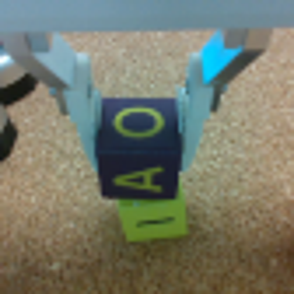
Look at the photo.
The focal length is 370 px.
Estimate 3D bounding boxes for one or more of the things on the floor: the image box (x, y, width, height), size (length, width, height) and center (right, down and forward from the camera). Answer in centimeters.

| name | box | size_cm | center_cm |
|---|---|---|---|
| lime green cube | [119, 186, 70, 56] | [3.5, 0.7, 3.3] | [0.4, 3.8, 19.2] |

